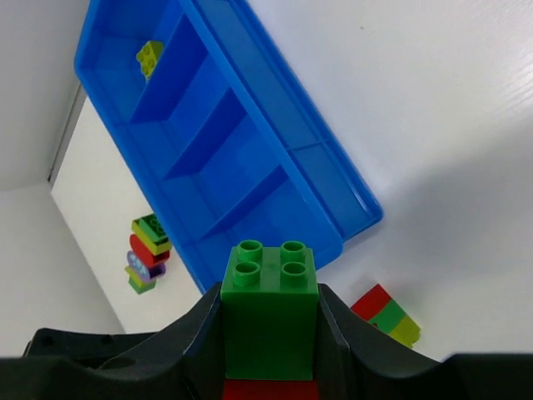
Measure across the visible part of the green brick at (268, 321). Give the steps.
Physical size ≈ 4.8 cm
Endpoints: (267, 379), (270, 248)
Size in pixels = √((270 − 267)² + (379 − 248)²) = 131 px
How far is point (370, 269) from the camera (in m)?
0.364
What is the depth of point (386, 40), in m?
0.290
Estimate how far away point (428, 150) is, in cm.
29.6
